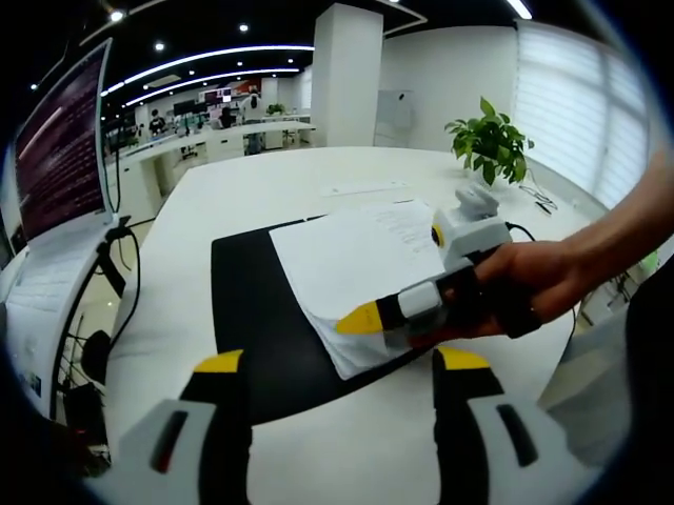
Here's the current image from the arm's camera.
Input: How far does point (473, 218) lie from the point of view of this shot? Tell me briefly.
Output: 0.17 meters or so.
Input: Please compute the straight-line distance between point (397, 340) and point (473, 218). Tell me briefly.
Output: Looks like 0.14 meters.
Input: depth check: point (206, 296) vs point (315, 92), which is farther
Answer in a sentence.
Output: Point (315, 92) is further away.
Input: How much distance lies between point (296, 99) and point (315, 92), point to point? Tell me briefly.
Output: About 4.67 meters, straight-line.
